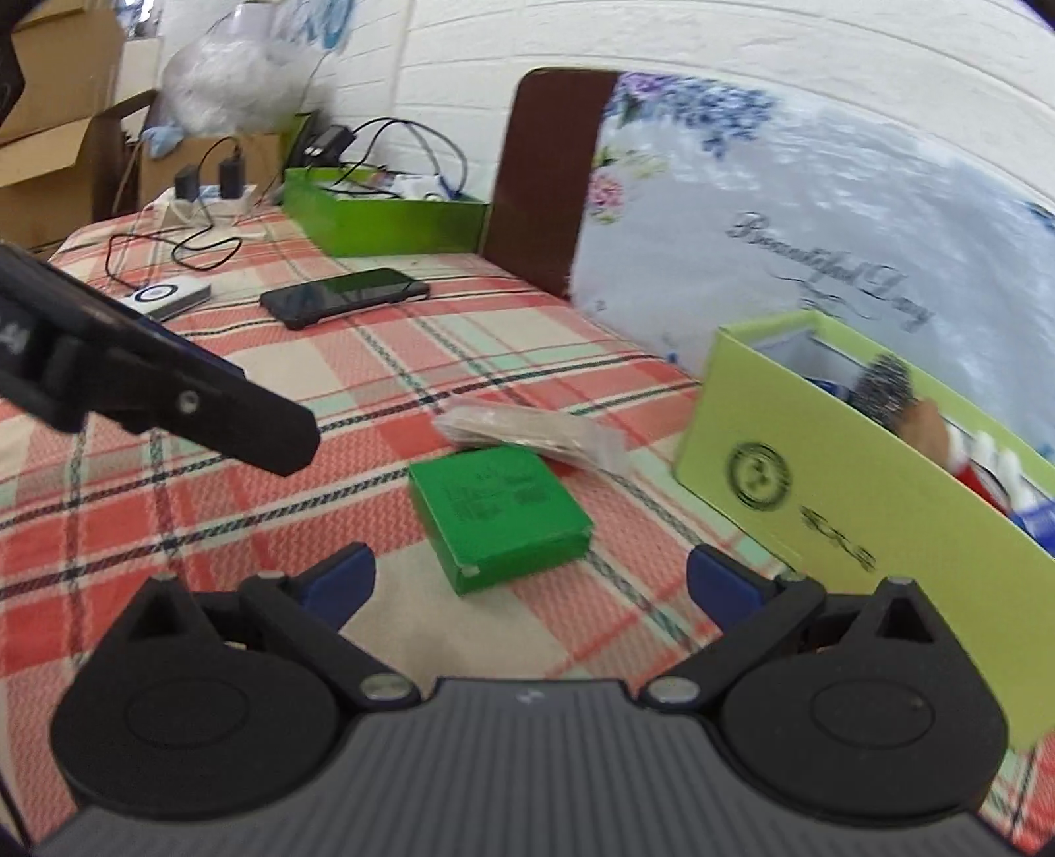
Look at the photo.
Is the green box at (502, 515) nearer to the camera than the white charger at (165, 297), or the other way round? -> The green box, I think.
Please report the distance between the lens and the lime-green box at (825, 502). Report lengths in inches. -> The depth is 7.7 in.
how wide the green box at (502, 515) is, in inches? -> 2.5 in or so.
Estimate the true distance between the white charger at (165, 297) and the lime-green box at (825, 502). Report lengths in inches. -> Roughly 18.9 in.
